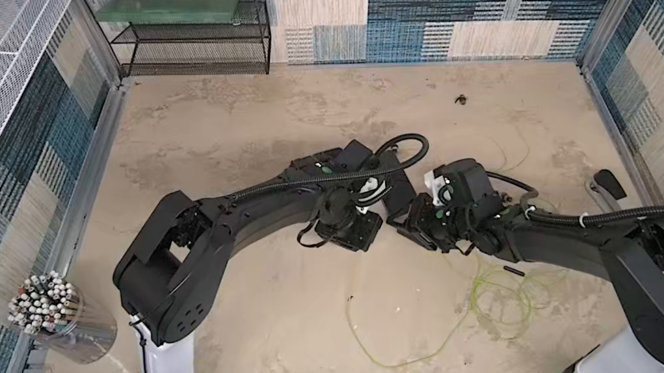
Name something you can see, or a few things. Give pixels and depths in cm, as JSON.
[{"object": "white wire mesh basket", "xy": [13, 52], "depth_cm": 72.7}, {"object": "black wire mesh shelf", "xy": [178, 1], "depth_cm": 108.3}, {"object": "green board on shelf", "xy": [112, 7], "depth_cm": 103.1}, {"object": "clear cup of coloured sticks", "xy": [47, 307], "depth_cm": 68.3}]
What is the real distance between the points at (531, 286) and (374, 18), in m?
0.661
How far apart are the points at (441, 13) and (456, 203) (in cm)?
55.3
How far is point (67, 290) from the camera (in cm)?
70.2
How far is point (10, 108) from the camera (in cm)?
71.5
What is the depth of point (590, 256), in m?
0.546
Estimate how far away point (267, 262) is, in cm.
92.9
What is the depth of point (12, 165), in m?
0.874
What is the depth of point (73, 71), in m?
1.095
